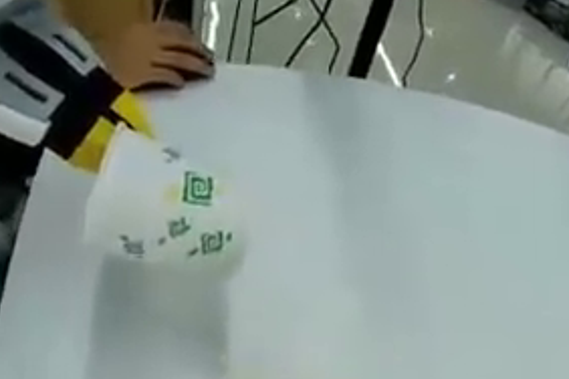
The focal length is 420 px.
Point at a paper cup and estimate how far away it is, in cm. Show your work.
Location: (158, 208)
Edges: (95, 180), (242, 247)
Span in pixels = √((242 - 95)² + (247 - 180)²) = 162 px
Physical span ≈ 8.1 cm
Depth = focal length · physical span / span in pixels = 420 · 8.1 / 162 = 21.0 cm
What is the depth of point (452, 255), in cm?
36.8
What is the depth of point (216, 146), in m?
0.399
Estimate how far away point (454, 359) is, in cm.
30.9
